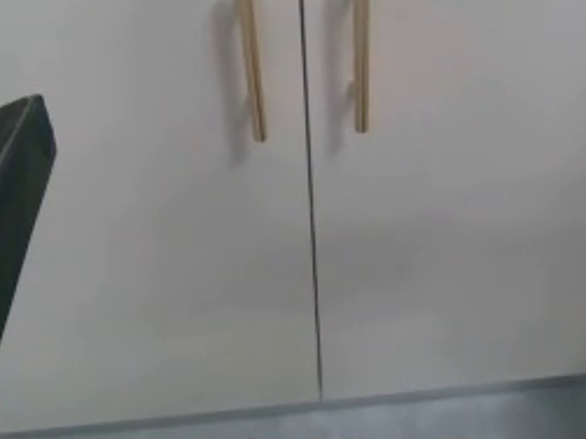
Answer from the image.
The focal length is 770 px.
point column 528, row 159 depth from viewpoint (cm) = 68
viewer distance to the cabinet doors near column 120, row 190 (cm) = 67
point column 479, row 372 observed depth (cm) = 96
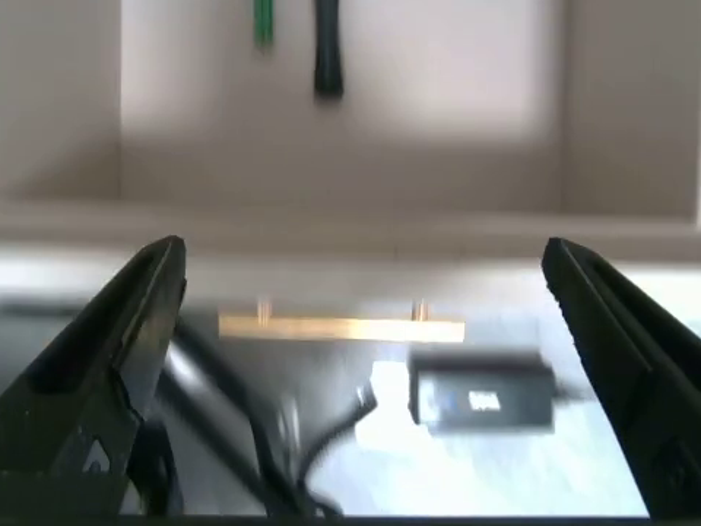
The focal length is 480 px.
point column 378, row 38 depth from viewpoint (cm) = 36
viewer distance to point column 400, row 373 (cm) = 81
point column 545, row 434 observed depth (cm) = 81
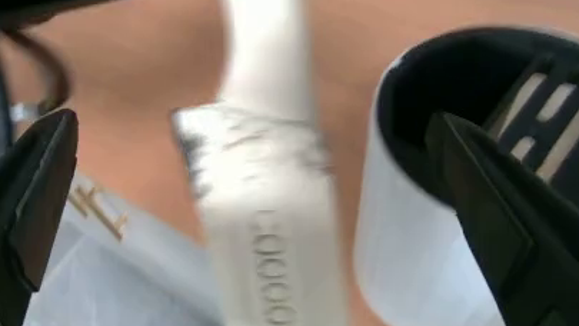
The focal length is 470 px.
point column 348, row 39 depth from viewpoint (cm) = 64
viewer distance to point column 508, row 69 (cm) = 31
point column 353, row 107 observed depth (cm) = 56
